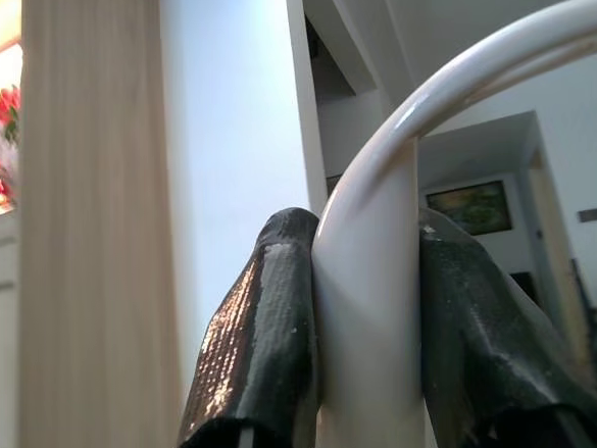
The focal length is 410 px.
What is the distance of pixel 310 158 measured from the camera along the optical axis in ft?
3.595

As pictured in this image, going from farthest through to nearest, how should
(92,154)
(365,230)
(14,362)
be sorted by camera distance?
(92,154) → (14,362) → (365,230)

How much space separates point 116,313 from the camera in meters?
0.975

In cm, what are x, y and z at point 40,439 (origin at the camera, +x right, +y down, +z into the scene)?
(-49.7, 41.4, 79.4)

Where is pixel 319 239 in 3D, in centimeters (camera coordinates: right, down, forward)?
(0.4, 0.3, 7.4)

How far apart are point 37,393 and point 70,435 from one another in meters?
0.115

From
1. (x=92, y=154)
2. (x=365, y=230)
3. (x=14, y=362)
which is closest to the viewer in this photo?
(x=365, y=230)

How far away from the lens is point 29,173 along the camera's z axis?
33.69 inches

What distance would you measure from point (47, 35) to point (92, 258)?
1.765ft

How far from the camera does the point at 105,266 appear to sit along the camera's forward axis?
3.195 ft

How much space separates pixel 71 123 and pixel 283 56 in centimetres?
56.8

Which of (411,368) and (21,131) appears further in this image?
(21,131)

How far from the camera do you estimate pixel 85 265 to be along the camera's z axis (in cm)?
92.7

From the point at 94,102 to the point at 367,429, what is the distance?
3.787 feet

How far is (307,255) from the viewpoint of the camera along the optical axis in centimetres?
7.5

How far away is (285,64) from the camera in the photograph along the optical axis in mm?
1113

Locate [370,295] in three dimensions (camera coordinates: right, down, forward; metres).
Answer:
(0.012, 0.012, 0.072)

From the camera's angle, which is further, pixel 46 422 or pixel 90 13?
pixel 90 13

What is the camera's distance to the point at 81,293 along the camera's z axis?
2.979 ft

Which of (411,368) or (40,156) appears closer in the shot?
(411,368)

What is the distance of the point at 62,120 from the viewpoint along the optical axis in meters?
0.943
